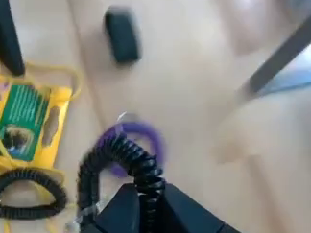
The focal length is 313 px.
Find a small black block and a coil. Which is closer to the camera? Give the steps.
Small black block: at (122, 34), depth ~ 26.2 cm
Coil: at (148, 208), depth ~ 9.6 cm
Compare the depths: 9.6 < 26.2
Closer to the camera: coil
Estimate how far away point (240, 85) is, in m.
0.28
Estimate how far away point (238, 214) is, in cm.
24.4
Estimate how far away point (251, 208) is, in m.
0.25
